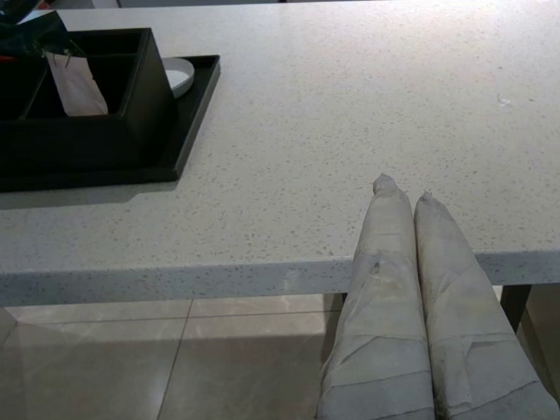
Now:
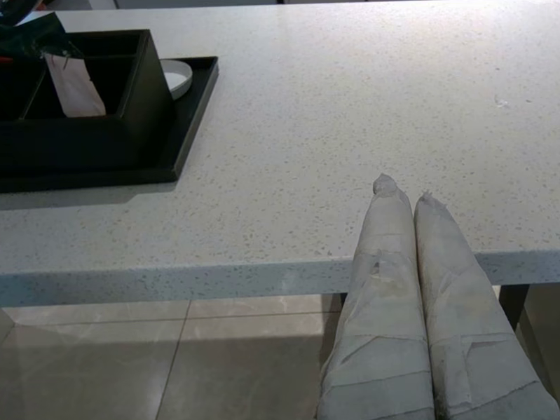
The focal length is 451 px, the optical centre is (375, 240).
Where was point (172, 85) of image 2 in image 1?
[174, 84]
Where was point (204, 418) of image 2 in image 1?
[205, 417]
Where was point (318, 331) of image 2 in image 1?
[320, 330]
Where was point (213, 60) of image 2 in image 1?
[215, 59]
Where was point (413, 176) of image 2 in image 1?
[415, 175]
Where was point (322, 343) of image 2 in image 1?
[323, 342]
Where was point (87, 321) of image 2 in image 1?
[90, 320]
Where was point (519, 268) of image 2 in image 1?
[522, 269]
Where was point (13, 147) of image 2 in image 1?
[14, 146]
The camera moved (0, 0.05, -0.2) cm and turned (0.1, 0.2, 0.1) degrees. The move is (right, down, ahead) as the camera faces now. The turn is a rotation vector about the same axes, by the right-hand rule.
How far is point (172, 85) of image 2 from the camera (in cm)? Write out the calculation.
In image 1: (174, 84)
Lens distortion: small
Without the rotation = (174, 84) rotated by (-0.1, -0.2, -0.1) degrees = (172, 85)
Disparity in x = 172 - 172 = 0 px, too small to triangulate
Estimated depth ≈ 46.7 cm
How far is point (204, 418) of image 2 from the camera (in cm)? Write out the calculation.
In image 1: (205, 417)
Lens distortion: small
Without the rotation = (205, 417) rotated by (-0.1, -0.2, -0.1) degrees = (203, 418)
Disparity in x = 203 - 204 = -1 px, too small to triangulate
Estimated depth ≈ 110.0 cm
